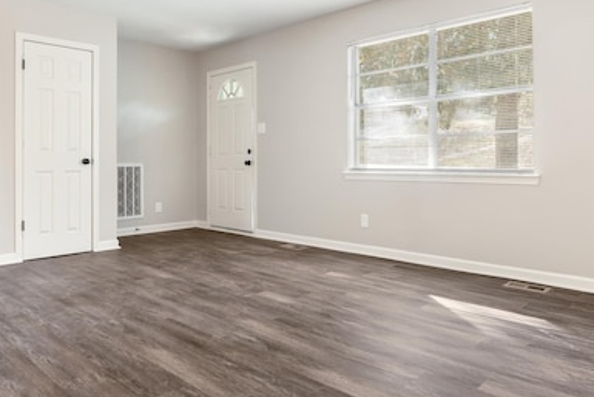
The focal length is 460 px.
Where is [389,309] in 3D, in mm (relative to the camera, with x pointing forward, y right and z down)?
(2999, 609, 719)

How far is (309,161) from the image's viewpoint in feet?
17.2

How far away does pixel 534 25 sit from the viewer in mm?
3417

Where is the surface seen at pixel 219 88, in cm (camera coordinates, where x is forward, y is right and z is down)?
(645, -107, -155)

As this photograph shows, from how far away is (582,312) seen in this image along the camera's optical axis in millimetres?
2849

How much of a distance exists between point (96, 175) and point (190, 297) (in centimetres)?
244

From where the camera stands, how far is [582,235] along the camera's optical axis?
3.28 metres

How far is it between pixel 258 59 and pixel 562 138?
3.74 metres

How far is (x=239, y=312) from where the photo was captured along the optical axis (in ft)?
9.81

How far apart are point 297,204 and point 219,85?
7.30 feet

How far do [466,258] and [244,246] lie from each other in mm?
2476

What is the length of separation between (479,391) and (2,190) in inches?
175

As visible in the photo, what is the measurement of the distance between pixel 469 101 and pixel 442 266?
1488 millimetres

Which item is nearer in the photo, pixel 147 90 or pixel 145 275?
pixel 145 275

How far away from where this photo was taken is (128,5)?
468 centimetres

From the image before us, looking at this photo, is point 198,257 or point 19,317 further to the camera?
point 198,257

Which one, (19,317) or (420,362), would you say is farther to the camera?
(19,317)

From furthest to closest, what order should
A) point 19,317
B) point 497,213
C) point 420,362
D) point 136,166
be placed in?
point 136,166, point 497,213, point 19,317, point 420,362

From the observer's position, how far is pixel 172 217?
669 cm

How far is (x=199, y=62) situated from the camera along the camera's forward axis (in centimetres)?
678

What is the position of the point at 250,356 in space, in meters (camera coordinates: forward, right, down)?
(2.32, -0.22, 0.77)

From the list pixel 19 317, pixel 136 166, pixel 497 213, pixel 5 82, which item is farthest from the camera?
pixel 136 166

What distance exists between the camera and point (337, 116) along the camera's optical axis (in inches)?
193
